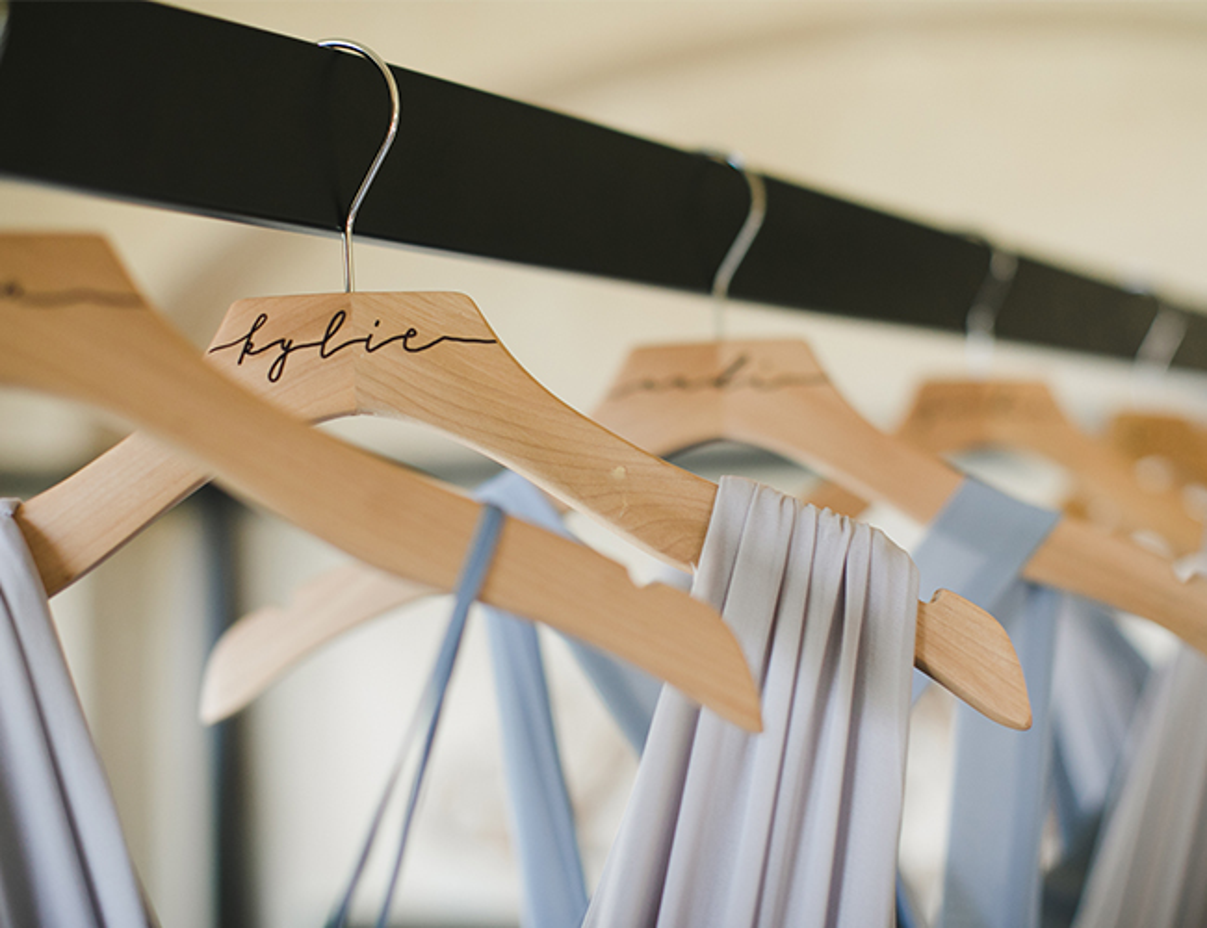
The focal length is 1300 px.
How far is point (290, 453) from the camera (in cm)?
37.5
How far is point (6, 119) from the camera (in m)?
0.38
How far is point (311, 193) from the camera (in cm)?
43.3
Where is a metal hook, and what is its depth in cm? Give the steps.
Location: (379, 151)
Edge pixels: (350, 292), (374, 52)
Size in pixels = sqrt((374 - 350)^2 + (292 - 52)^2) = 241 px
True size ≈ 8.0 cm
Distance from the camera = focal length * true size / size in pixels = 1300 * 8.0 / 241 = 43.2 cm
